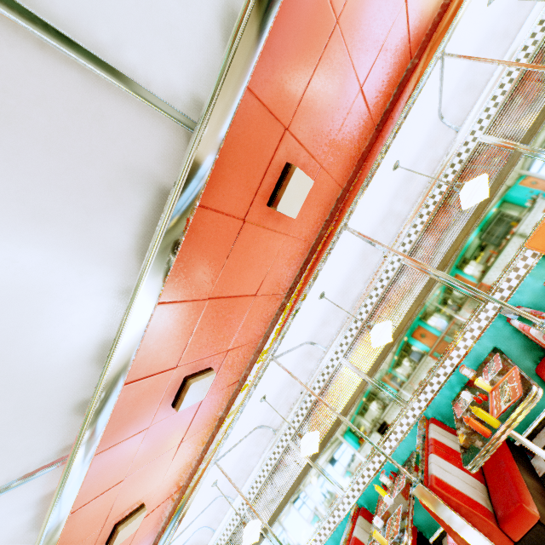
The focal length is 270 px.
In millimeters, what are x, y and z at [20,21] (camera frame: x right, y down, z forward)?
(-623, -621, 675)

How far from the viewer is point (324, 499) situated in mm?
4949

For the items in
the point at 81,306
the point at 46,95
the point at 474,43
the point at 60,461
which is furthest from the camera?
the point at 474,43

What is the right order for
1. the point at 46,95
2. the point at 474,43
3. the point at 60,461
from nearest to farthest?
the point at 46,95, the point at 60,461, the point at 474,43

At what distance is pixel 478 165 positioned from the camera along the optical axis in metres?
3.97

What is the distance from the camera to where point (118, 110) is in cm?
94

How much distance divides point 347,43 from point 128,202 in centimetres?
181

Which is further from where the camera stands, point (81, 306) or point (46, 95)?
point (81, 306)

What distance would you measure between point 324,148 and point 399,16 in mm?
1135

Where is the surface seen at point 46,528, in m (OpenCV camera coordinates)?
(-1.40, 1.58, 1.68)

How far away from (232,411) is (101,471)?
1629 mm

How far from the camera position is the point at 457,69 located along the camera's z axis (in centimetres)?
351

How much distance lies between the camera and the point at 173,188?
118 centimetres

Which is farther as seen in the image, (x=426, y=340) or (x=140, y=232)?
(x=426, y=340)

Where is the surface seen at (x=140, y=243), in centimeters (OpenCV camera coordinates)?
(-62, -13, 128)

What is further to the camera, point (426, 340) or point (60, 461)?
point (426, 340)

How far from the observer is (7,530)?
5.14 ft

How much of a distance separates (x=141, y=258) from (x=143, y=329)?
39 cm

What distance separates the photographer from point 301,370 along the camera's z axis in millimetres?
5035

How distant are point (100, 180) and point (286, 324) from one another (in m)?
2.53

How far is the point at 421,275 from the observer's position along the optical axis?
13.9ft

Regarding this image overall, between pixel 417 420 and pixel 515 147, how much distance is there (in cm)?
417

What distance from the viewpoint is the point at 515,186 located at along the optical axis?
12.3 ft
